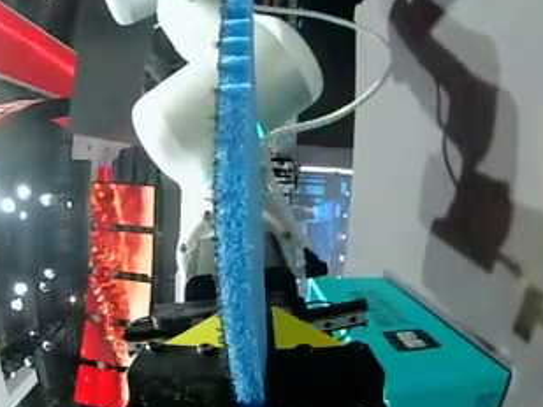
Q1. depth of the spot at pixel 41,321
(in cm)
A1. 551 cm

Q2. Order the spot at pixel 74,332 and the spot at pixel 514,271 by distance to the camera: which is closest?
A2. The spot at pixel 514,271

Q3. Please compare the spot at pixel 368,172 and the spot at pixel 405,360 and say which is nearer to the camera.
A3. The spot at pixel 405,360

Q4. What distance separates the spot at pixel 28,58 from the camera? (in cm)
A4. 386 cm

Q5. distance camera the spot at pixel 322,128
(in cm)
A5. 224 cm

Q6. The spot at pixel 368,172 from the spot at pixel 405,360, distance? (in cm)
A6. 50 cm

